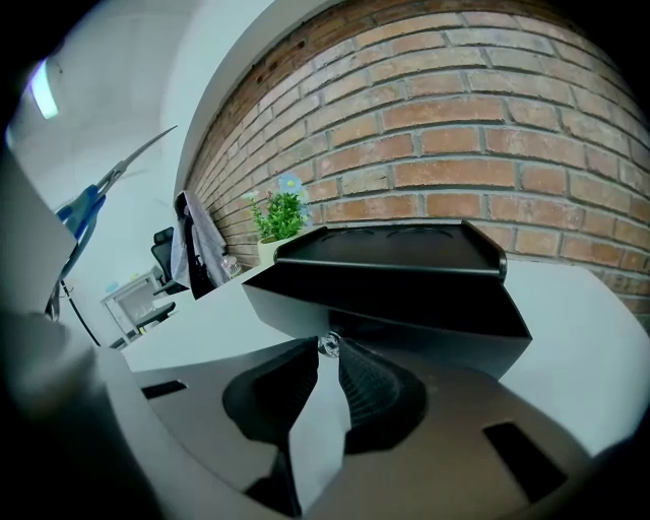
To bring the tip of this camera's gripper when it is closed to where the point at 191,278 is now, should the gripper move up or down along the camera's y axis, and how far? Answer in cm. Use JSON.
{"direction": "down", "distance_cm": 5.6}

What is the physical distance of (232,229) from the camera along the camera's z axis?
817mm

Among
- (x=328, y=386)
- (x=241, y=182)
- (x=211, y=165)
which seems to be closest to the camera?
(x=328, y=386)

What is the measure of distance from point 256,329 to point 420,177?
0.375m

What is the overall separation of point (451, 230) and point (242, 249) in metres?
0.936

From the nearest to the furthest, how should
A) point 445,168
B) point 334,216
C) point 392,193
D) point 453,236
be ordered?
point 453,236, point 445,168, point 392,193, point 334,216

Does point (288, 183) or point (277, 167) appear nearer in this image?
point (288, 183)

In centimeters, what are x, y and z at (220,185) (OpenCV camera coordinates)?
(-60.0, -42.5, 71.4)

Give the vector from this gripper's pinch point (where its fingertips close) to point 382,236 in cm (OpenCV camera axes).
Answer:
(7.8, -8.4, 8.2)

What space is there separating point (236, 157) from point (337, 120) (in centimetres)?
51.8

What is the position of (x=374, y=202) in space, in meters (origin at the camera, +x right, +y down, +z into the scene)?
(0.105, -0.127, 0.318)

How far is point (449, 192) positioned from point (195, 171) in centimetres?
158.0

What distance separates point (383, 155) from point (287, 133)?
0.954 feet

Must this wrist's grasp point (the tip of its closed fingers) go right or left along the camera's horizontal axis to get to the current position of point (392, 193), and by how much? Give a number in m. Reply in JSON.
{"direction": "right", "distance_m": 0.143}

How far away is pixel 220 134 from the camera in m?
0.545

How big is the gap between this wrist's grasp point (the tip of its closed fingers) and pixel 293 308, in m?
0.033

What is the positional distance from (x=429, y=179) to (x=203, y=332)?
46.6 centimetres

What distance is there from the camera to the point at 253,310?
22.3 cm

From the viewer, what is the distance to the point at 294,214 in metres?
0.263

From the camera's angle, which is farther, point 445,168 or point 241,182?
point 241,182

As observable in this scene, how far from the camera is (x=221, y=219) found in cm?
87.0

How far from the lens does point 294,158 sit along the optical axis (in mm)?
387

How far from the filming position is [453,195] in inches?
8.75

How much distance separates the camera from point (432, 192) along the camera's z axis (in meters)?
0.243

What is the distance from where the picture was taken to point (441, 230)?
0.176 metres

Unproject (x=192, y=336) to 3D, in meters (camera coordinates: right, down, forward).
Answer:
(-0.206, 0.117, 0.175)

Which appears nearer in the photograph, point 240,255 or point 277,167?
point 277,167
